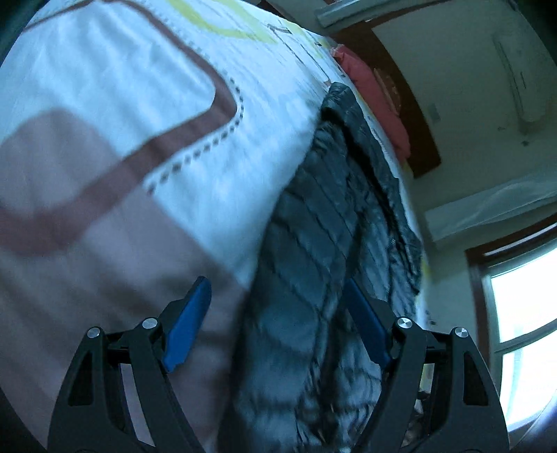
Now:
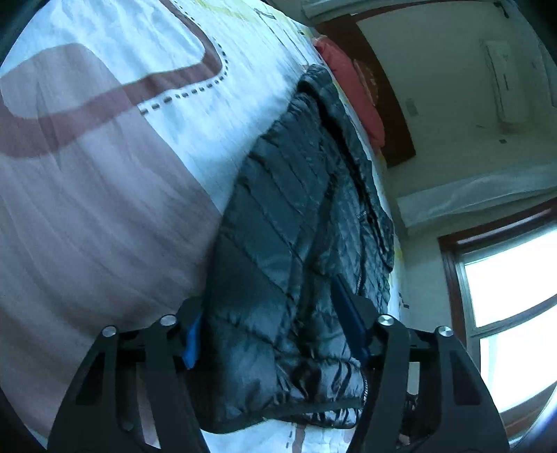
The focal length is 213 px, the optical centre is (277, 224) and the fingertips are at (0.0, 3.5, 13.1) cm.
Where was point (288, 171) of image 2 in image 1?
[314, 226]
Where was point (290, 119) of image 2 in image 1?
[315, 160]
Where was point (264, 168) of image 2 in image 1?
[288, 231]
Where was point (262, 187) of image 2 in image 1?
[287, 256]
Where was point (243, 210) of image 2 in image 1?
[268, 295]
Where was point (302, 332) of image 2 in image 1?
[323, 392]
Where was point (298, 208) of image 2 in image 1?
[325, 266]
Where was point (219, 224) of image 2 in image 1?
[244, 305]
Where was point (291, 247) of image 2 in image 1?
[317, 311]
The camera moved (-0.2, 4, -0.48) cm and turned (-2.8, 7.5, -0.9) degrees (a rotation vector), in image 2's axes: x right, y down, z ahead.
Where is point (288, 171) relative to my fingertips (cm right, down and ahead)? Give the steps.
Match in image 1: (314, 226)
Lens distortion: small
With the camera's turn undone = (314, 226) rotated by (2.8, -7.5, 0.9) degrees = (286, 216)
Shift in y = 216 - 171 = 45 px
Pixels from centre = 216 - 224 = -8 px
Depth = (focal length · move down - pixels from centre · move ahead) / shift = (213 · 4 - (-8) · (-0.48)) / 45 = (852 - 3.84) / 45 = 848.16 / 45 = 18.8 cm
Right of the camera = (x - centre x) · depth / focal length = (288 - 277) · 18.8 / 213 = 1.0 cm
Down from the camera = (y - centre y) · depth / focal length = (171 - 224) · 18.8 / 213 = -4.7 cm
Offset = (right, down, depth) - fingertips = (1.0, -4.7, 18.8) - (0.0, 3.5, 13.1) = (1.0, -8.2, 5.7) cm
If I closed now, would that point be between the fingertips? no
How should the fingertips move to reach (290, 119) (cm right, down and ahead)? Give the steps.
Match in image 1: (315, 160)
Lens distortion: too large to triangulate
Depth by eye ≈ 23.2 cm
Right of the camera ≈ 1.5 cm
Down from the camera ≈ -12.6 cm
Offset = (right, down, depth) - fingertips = (1.5, -12.6, 23.2) - (0.0, 3.5, 13.1) = (1.5, -16.1, 10.1) cm
If I closed now, would that point be between the fingertips? no
